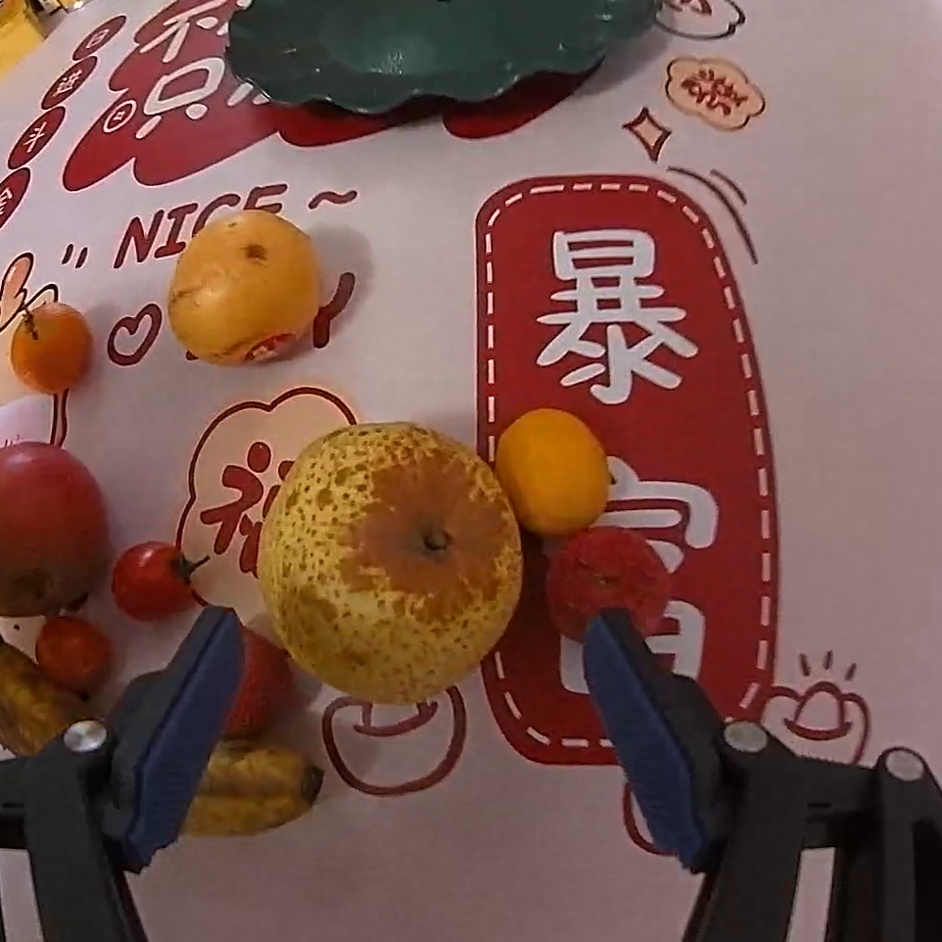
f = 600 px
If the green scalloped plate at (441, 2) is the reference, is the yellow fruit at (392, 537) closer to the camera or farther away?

closer

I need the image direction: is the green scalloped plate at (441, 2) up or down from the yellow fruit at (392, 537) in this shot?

up

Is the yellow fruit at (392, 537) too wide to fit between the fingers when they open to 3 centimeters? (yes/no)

yes

